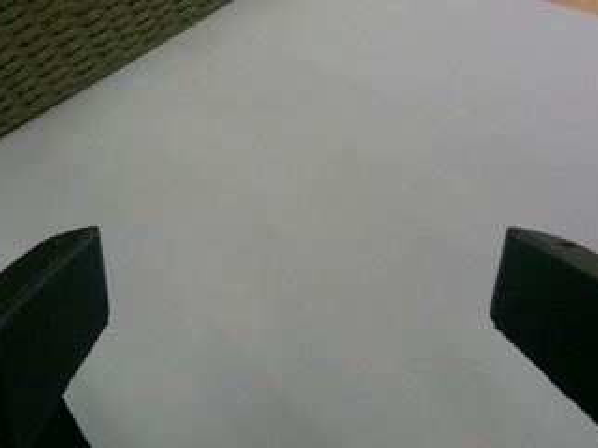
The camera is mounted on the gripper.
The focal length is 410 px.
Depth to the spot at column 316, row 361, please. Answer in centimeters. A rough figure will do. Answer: 23 cm
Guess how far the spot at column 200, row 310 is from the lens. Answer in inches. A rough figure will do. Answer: 10 in
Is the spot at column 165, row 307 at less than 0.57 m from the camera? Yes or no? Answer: yes
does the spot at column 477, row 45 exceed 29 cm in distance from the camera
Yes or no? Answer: yes
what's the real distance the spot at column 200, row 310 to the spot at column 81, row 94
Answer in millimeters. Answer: 266 mm
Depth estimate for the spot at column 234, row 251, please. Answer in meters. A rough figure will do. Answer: 0.27 m
